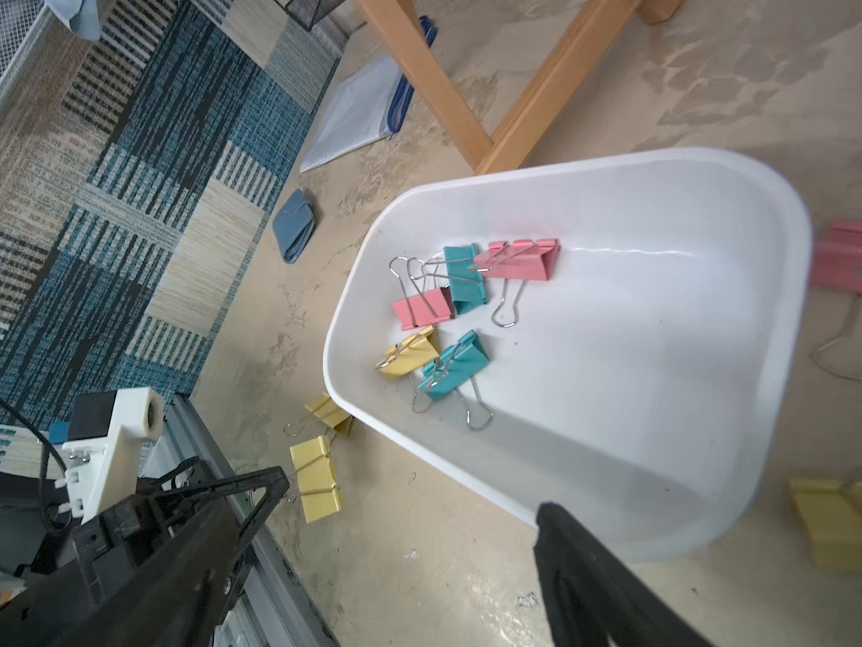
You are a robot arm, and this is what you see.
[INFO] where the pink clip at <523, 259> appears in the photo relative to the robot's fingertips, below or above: Above.
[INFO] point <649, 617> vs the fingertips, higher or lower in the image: Lower.
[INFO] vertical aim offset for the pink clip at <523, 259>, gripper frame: Up 1.2cm.
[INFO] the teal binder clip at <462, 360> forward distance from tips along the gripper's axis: 15.7cm.
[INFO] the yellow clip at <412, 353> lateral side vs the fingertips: Right.
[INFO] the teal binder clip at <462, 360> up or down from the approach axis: Down.
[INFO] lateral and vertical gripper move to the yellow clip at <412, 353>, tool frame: Right 2.2cm; down 6.5cm.
